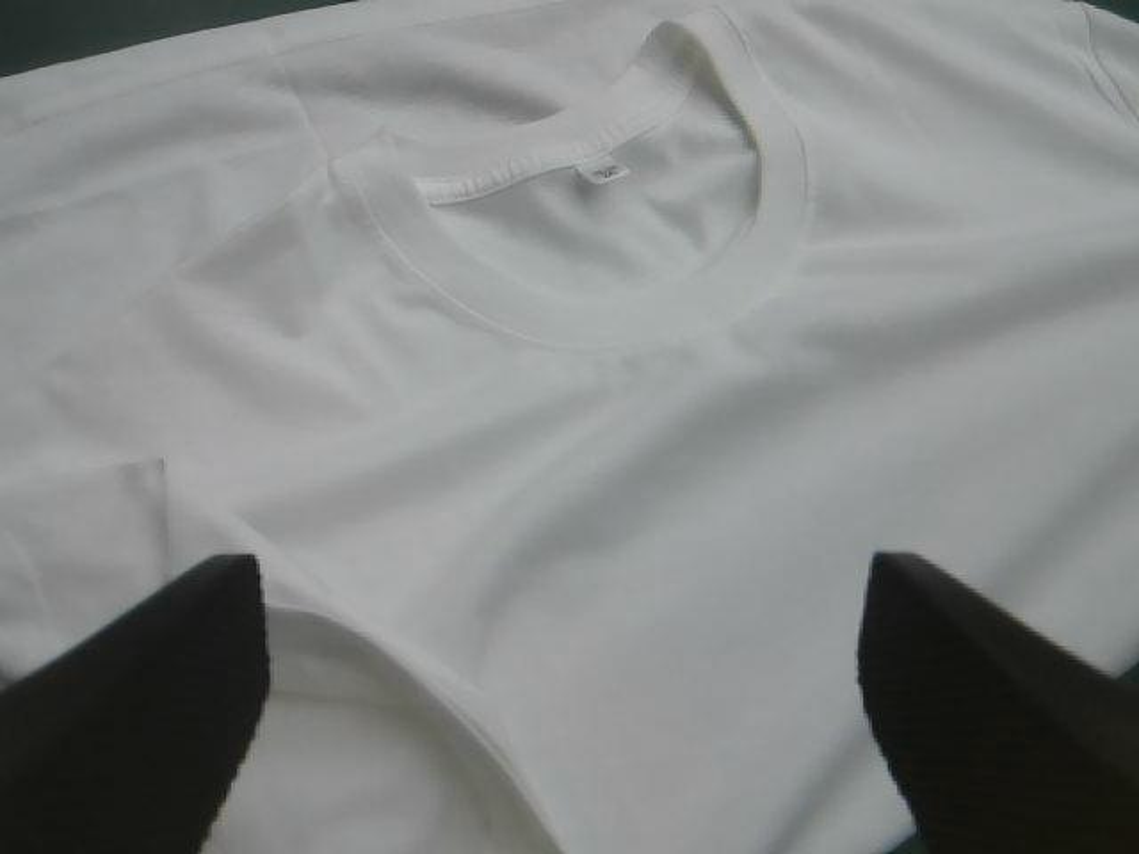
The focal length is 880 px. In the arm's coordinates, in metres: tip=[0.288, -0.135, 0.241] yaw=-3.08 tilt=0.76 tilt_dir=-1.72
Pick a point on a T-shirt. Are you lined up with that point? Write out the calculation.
T-shirt: pixel (575, 390)
Spot straight below the gripper: (466, 679)
Error right in the image ≈ 0.037 m
Error up in the image ≈ 0.096 m
Image right, in the arm's axes = (cos(yaw), sin(yaw)) = (cos(-3.08), sin(-3.08)) = (-0.998, -0.062)
Image up, in the arm's axes = (-sin(yaw), cos(yaw)) = (0.062, -0.998)
Move = error right · image right + error up · image up = 0.037 · (-0.998, -0.062) + 0.096 · (0.062, -0.998) = (-0.031, -0.098) m
New position = tip + move = (0.288, -0.135) + (-0.031, -0.098) = (0.257, -0.233) m
Distance to move = √((-0.031)² + (-0.098)²) = 0.103 m
Lined up (within 0.02 m)? 0.103 ≥ 0.02, so no
